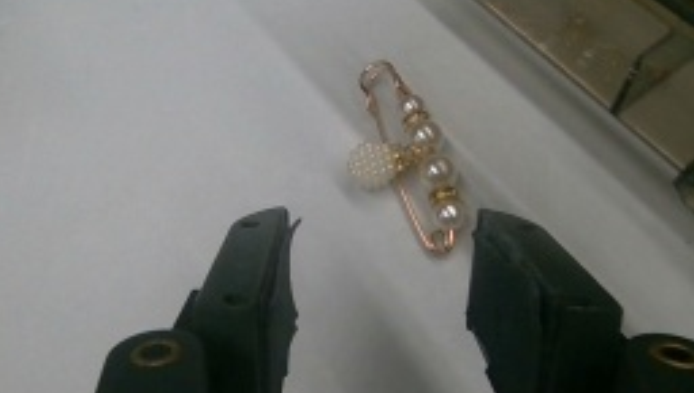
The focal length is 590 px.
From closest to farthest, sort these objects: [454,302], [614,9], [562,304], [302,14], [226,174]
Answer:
[562,304]
[614,9]
[454,302]
[226,174]
[302,14]

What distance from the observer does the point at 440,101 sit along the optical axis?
0.162m

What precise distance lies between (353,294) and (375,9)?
0.292 feet

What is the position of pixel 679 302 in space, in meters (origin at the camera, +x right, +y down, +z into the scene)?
(0.074, 0.024, 0.131)

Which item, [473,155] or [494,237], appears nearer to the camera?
[494,237]

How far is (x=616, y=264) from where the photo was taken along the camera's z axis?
5.38 inches

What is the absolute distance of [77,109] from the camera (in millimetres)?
172

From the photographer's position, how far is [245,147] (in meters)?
0.161

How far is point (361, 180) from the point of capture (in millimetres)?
148

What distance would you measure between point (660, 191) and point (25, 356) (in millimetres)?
159

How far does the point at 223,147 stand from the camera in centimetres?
16.1

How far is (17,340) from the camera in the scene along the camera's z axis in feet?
0.460

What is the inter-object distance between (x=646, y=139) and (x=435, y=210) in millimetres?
50

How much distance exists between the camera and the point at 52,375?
0.444 ft

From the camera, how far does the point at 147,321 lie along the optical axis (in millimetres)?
140

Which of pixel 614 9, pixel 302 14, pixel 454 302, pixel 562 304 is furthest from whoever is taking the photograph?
pixel 302 14

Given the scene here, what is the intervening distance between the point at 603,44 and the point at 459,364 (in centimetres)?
7.1

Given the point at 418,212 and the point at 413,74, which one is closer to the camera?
the point at 418,212

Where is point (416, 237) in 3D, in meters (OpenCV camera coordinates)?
(0.017, 0.010, 0.144)

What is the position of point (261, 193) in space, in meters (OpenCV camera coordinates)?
(-0.022, 0.000, 0.154)

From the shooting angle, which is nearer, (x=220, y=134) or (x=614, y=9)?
(x=614, y=9)

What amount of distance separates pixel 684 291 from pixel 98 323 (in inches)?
5.40

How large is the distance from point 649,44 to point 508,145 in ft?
0.192
